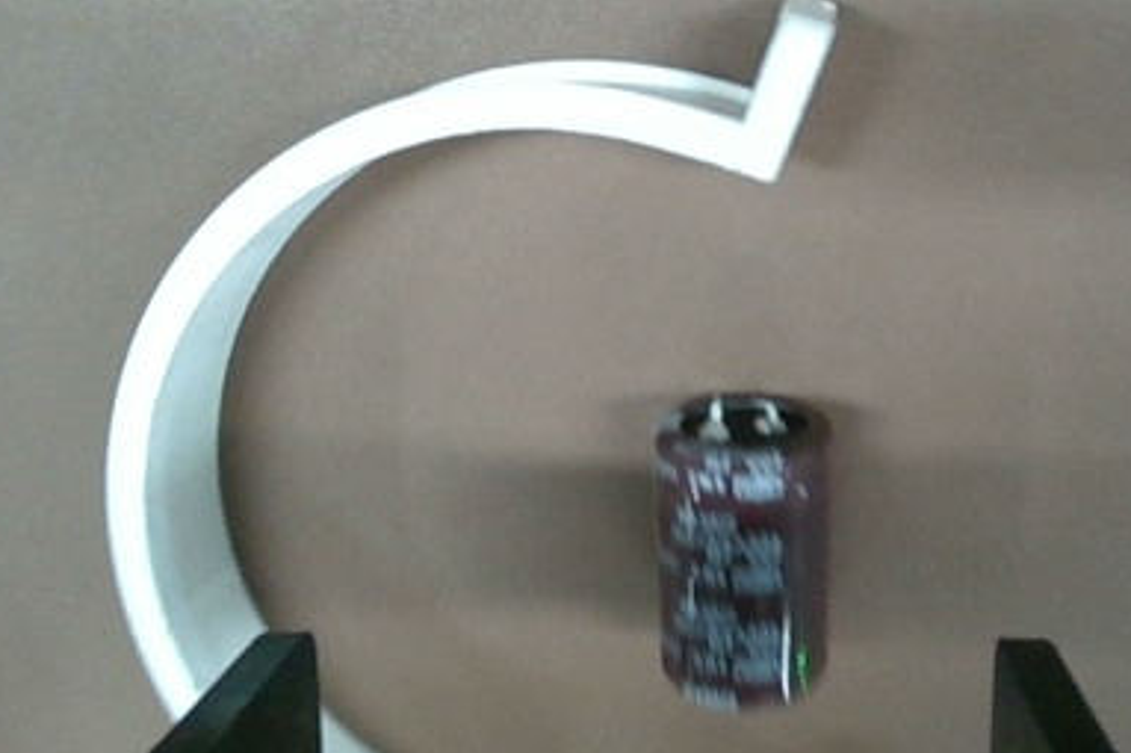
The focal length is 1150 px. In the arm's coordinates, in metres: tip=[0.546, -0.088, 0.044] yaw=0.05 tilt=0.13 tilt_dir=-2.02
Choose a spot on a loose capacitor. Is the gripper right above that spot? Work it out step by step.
Loose capacitor: at (739, 553)
Going straight down, the gripper lands at: (675, 612)
Offset right in the image ≈ 0.011 m
Offset up in the image ≈ 0.011 m
Image right, in the arm's axes = (cos(yaw), sin(yaw)) = (cos(0.05), sin(0.05)) = (0.999, 0.050)
Image up, in the arm's axes = (-sin(yaw), cos(yaw)) = (-0.050, 0.999)
Move = offset right · image right + offset up · image up = 0.011 · (0.999, 0.050) + 0.011 · (-0.050, 0.999) = (0.010, 0.012) m
Goal = tip + move = (0.546, -0.088) + (0.010, 0.012) = (0.556, -0.076) m
Distance to move = √(0.010² + 0.012²) = 0.016 m
Lined up (within 0.02 m)? 0.016 < 0.02, so yes
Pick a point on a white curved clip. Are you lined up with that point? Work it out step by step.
White curved clip: at (205, 406)
Going straight down, the gripper lands at: (675, 612)
Offset right in the image ≈ -0.089 m
Offset up in the image ≈ 0.028 m
Image right, in the arm's axes = (cos(yaw), sin(yaw)) = (cos(0.05), sin(0.05)) = (0.999, 0.050)
Image up, in the arm's axes = (-sin(yaw), cos(yaw)) = (-0.050, 0.999)
Move = offset right · image right + offset up · image up = -0.089 · (0.999, 0.050) + 0.028 · (-0.050, 0.999) = (-0.090, 0.024) m
Goal = tip + move = (0.546, -0.088) + (-0.090, 0.024) = (0.456, -0.064) m
Distance to move = √((-0.090)² + 0.024²) = 0.093 m
Lined up (within 0.02 m)? 0.093 ≥ 0.02, so no
